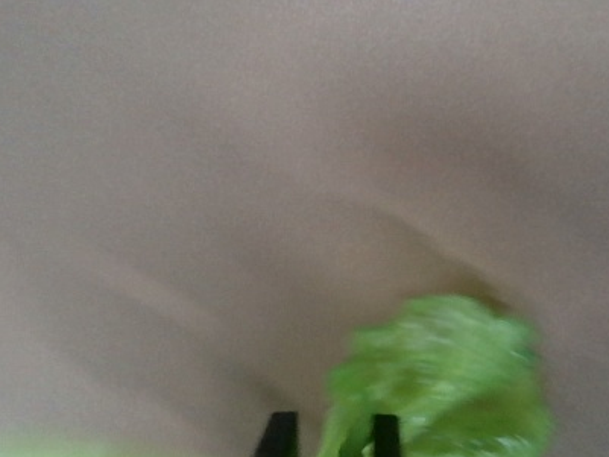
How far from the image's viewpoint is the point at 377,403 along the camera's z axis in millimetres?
166

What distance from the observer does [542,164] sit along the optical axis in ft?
0.55

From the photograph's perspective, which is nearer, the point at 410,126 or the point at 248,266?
the point at 410,126

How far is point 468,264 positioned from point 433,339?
0.03m

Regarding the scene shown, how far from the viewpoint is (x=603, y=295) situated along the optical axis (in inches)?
6.84

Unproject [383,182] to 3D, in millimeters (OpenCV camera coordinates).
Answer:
(25, -14, 181)

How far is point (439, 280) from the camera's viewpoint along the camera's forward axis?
0.610ft

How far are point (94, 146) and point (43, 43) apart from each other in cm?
3.4

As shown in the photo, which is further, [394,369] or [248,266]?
[248,266]

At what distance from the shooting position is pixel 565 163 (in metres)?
0.17

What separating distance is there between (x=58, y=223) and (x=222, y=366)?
7.6cm

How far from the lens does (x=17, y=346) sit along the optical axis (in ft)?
0.78

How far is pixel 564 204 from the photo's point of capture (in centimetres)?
16.9

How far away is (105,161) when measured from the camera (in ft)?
0.66

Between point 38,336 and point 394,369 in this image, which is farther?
point 38,336

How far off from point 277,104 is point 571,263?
0.337 ft

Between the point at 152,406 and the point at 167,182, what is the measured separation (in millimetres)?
90

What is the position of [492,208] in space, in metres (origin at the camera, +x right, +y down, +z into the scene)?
(0.057, -0.006, 0.174)

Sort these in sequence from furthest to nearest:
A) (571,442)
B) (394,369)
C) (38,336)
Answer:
(38,336), (571,442), (394,369)

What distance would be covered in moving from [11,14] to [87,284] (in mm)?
91

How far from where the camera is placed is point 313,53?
0.17 metres

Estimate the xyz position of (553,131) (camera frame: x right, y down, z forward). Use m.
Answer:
(0.072, -0.028, 0.163)

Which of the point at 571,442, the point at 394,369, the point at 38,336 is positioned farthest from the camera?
the point at 38,336
